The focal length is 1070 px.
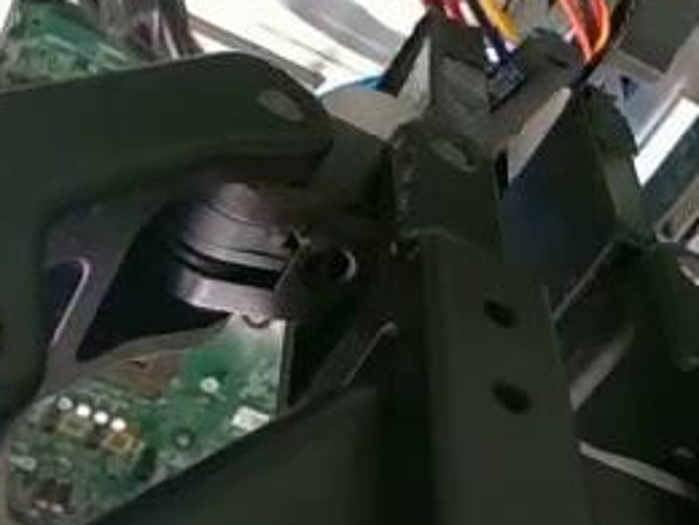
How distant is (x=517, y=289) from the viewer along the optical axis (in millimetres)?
95

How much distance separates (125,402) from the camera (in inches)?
17.17

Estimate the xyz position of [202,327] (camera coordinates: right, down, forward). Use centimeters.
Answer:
(-1.4, 0.6, 10.8)

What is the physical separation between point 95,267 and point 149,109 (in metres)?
0.017

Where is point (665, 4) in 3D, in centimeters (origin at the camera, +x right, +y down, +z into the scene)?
(4.9, -4.0, 16.0)

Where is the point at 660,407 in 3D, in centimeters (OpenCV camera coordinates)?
(3.1, 1.4, 10.5)

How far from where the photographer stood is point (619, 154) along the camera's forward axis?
0.459ft

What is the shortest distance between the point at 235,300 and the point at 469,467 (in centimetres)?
4.2

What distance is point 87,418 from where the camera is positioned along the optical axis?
442mm

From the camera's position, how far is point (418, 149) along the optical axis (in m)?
0.112

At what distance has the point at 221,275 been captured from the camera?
10.7 cm

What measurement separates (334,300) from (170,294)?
0.055ft

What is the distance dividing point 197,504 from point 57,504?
431 mm

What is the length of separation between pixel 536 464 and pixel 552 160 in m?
0.072

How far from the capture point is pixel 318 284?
11.0 cm

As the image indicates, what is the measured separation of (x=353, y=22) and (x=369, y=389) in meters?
0.276

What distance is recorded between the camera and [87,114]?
0.095m

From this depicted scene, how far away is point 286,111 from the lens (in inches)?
4.28
